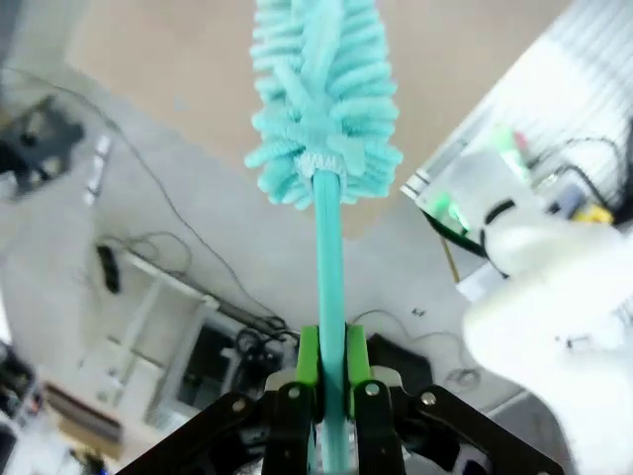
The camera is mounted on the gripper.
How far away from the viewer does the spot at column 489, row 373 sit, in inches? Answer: 86.1 in
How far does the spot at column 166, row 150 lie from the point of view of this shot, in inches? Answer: 58.9 in
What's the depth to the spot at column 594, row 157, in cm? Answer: 59.5 cm
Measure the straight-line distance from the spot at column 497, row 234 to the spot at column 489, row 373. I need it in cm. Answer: 213.6 cm
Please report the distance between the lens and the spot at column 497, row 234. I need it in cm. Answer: 47.5 cm
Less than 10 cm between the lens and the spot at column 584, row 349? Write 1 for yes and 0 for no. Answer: 0
